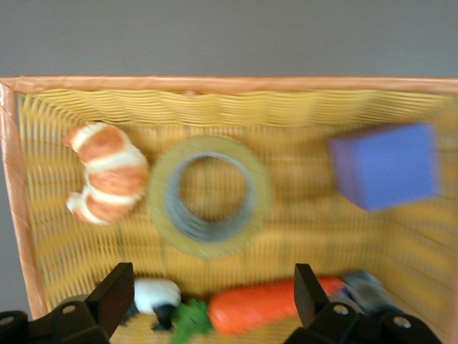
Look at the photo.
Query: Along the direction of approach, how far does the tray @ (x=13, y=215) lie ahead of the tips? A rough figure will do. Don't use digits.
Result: Seventy-eight millimetres
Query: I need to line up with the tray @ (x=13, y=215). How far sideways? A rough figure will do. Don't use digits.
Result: Left one hundred eighty millimetres
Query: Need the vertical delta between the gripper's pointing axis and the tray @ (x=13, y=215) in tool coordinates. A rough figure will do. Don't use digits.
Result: Up twenty millimetres
